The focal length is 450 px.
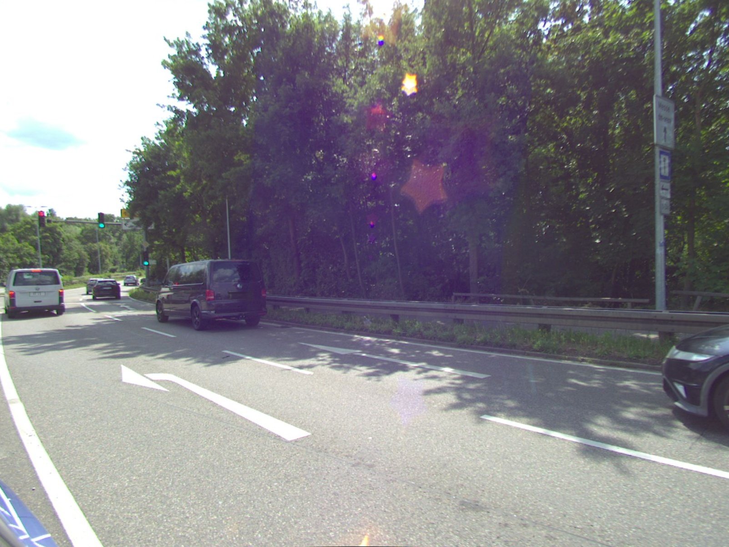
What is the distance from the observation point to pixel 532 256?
15274 mm

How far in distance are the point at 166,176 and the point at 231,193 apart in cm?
677

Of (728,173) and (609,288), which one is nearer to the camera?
(728,173)

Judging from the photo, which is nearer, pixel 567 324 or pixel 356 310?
pixel 567 324

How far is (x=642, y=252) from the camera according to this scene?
1135cm

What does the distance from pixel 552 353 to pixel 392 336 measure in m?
3.81

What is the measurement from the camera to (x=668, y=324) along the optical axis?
710cm

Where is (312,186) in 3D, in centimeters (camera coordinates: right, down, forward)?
(-182, -295, 1585)

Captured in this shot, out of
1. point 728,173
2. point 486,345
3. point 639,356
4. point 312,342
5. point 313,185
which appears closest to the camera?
point 639,356

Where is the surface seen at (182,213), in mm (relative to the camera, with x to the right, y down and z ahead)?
(-10545, -3381, 26326)

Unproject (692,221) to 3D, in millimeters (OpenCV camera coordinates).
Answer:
(7883, -1216, 10937)

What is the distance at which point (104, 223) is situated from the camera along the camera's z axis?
3387 cm

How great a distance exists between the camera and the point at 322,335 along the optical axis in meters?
11.7

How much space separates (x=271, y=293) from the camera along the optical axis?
1260 centimetres

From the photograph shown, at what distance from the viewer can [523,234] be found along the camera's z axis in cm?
1455

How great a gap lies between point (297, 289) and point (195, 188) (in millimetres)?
7502

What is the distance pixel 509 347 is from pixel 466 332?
1209 millimetres

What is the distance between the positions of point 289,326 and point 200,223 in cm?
2376

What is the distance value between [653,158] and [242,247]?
2209 centimetres

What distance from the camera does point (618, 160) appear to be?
42.7 feet

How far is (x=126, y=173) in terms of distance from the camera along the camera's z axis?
91.6ft

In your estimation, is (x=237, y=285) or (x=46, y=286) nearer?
(x=237, y=285)

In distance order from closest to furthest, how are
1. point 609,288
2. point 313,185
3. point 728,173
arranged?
point 728,173 < point 609,288 < point 313,185
